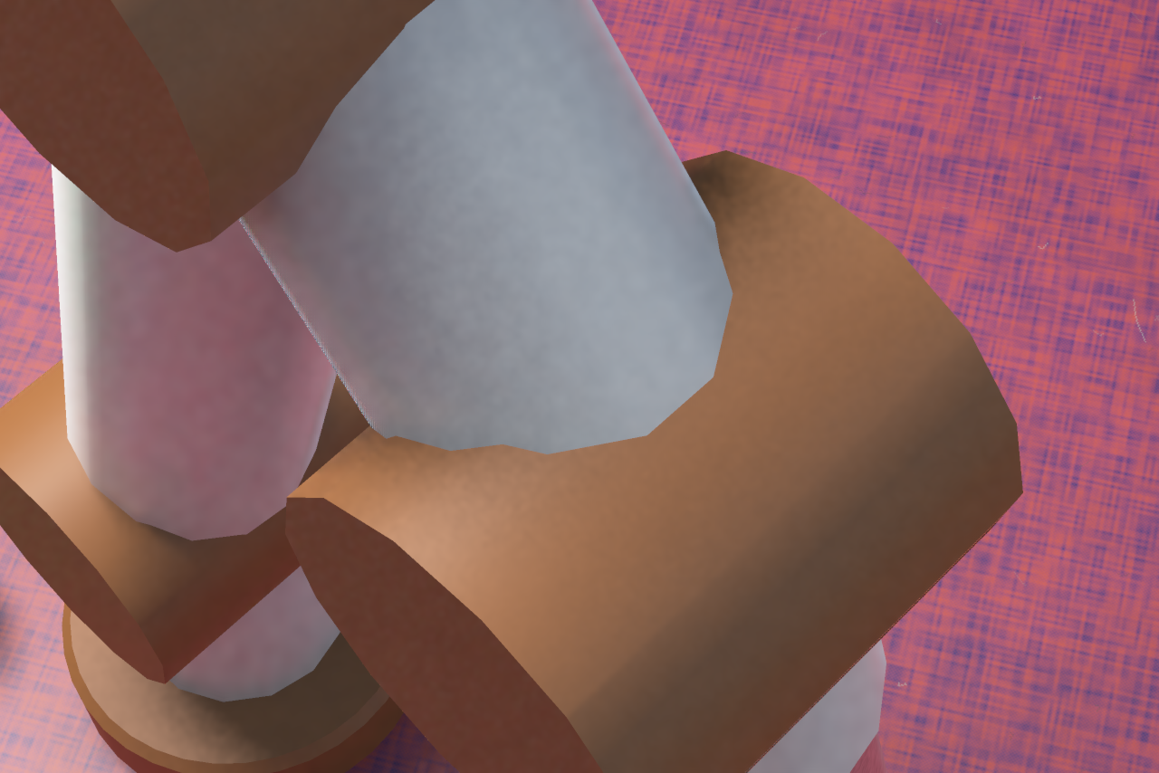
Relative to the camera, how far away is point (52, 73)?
436 millimetres

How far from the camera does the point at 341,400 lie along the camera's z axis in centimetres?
79.4

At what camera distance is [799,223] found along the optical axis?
483mm

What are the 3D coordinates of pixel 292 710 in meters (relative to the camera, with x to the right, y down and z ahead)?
(-0.107, 0.121, 0.901)

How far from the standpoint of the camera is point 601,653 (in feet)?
1.46

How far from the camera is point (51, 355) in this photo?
1.02 meters

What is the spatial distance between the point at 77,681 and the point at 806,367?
20.23 inches

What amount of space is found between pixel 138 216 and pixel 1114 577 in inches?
23.32

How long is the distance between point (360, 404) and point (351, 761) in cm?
46.0

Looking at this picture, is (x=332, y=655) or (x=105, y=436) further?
(x=332, y=655)

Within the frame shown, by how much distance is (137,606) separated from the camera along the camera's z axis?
0.77 meters

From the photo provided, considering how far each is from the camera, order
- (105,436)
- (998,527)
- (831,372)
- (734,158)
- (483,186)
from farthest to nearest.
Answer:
1. (998,527)
2. (105,436)
3. (734,158)
4. (831,372)
5. (483,186)

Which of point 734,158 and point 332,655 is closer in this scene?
point 734,158

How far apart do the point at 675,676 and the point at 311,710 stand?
0.47 metres

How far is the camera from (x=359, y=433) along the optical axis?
31.44 inches

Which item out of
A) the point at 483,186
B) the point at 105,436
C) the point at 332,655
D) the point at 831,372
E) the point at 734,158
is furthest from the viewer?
the point at 332,655

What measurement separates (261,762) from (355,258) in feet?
1.58

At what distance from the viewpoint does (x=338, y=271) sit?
0.45 metres

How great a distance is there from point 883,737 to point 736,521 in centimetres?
48.8

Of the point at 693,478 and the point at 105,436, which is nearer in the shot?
the point at 693,478

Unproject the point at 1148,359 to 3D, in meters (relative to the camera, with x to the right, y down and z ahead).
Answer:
(0.238, -0.011, 1.009)

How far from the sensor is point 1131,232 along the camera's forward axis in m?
1.04

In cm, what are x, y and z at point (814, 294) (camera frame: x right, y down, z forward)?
(4.6, -1.8, 47.4)
